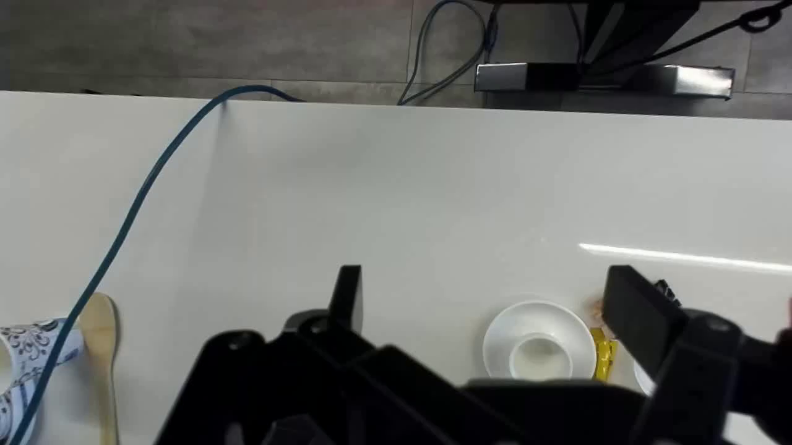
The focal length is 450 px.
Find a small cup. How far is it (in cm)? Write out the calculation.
Pixel: (541, 358)
Edge pixels: (509, 356), (570, 356)
Span in pixels = 570 - 509 = 61 px
Physical span ≈ 6.8 cm
Distance from the camera = focal length * physical span / span in pixels = 450 * 6.8 / 61 = 50.2 cm
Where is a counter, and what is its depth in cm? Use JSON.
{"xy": [396, 185], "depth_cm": 54.4}
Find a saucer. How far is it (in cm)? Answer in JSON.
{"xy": [514, 324], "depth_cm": 50.9}
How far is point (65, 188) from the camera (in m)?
0.667
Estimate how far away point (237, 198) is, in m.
0.599
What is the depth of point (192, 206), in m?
0.618
